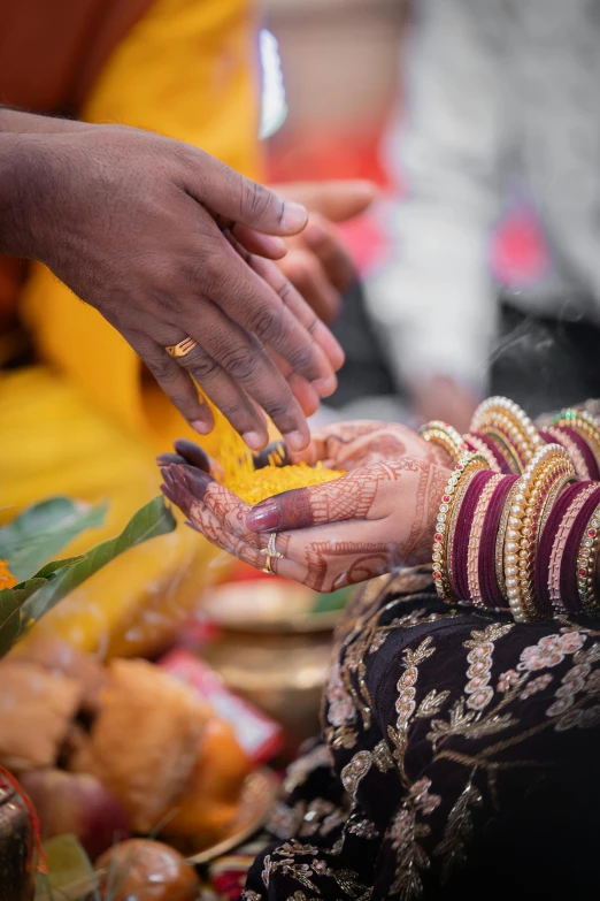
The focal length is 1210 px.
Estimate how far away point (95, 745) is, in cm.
69.6
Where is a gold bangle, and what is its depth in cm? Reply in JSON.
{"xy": [530, 527], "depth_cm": 51.0}
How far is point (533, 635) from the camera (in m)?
0.51
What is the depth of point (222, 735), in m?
0.75
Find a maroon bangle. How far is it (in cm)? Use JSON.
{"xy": [466, 533], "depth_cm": 52.4}
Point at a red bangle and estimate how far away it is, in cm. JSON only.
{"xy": [548, 543], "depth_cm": 51.0}
